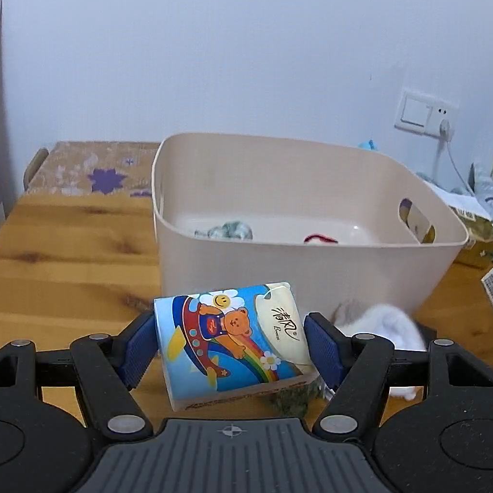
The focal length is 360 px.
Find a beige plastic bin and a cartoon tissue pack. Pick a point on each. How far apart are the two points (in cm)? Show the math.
Beige plastic bin: at (294, 190), depth ≈ 45.5 cm
Cartoon tissue pack: at (227, 345), depth ≈ 13.4 cm
Difference across the image ≈ 12.7 cm
Depth difference = 45.5 − 13.4 = 32.1 cm
Total distance = √(difference across the image² + depth difference²) = √(12.7² + 32.1²) = 34.5 cm
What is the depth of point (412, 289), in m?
0.31
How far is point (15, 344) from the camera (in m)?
0.09
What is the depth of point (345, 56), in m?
0.60
